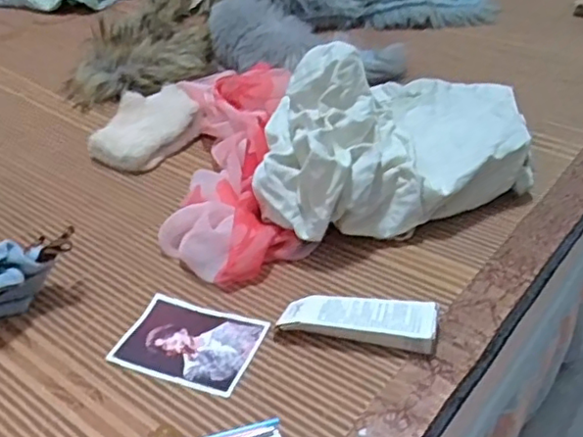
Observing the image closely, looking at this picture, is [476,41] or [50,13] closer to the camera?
[476,41]

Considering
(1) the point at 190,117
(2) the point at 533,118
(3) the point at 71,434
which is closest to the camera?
(3) the point at 71,434

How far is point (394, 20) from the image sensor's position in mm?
1075

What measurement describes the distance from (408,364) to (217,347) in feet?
0.490

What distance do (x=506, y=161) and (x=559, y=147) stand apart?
160 mm

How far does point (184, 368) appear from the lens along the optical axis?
1.616ft

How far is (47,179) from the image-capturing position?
73.2 centimetres

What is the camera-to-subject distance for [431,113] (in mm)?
688

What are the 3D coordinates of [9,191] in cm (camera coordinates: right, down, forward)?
(-30.3, -2.9, 71.6)

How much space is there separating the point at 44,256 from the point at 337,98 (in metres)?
0.285

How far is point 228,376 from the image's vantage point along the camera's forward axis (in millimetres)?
483

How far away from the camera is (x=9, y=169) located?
2.460 feet

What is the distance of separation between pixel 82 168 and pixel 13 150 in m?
0.105

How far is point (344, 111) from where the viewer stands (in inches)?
23.20

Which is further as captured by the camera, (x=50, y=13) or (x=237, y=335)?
(x=50, y=13)

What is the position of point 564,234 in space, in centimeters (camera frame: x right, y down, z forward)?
(25.6, 1.5, 58.1)

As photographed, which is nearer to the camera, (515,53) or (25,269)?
(25,269)

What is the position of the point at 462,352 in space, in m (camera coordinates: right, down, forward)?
(0.130, 0.101, 0.476)

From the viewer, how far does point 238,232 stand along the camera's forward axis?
22.68 inches

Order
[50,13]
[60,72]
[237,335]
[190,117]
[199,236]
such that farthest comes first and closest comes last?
[50,13], [60,72], [190,117], [199,236], [237,335]

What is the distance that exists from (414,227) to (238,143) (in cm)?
20.0

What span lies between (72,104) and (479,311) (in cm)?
61.5

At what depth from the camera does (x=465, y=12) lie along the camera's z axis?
1.095 m
